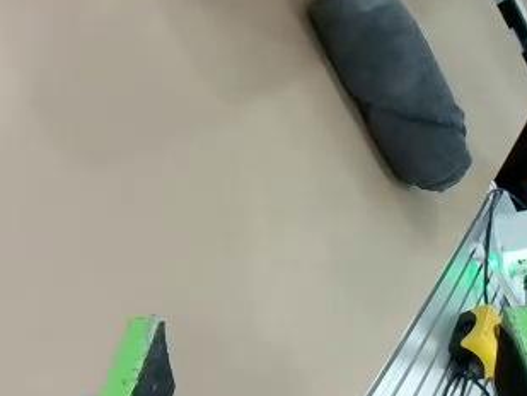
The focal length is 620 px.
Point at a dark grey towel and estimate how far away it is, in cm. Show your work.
Position in the image: (372, 40)
Edges: (356, 103), (435, 61)
Apparent size = √((435 - 356)² + (103 - 61)²) = 89 px
Actual size ≈ 7.9 cm
Distance = focal length · actual size / apparent size = 620 · 7.9 / 89 = 55.0 cm
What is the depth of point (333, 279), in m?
0.441
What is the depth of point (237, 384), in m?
0.336
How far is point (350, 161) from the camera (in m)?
0.514
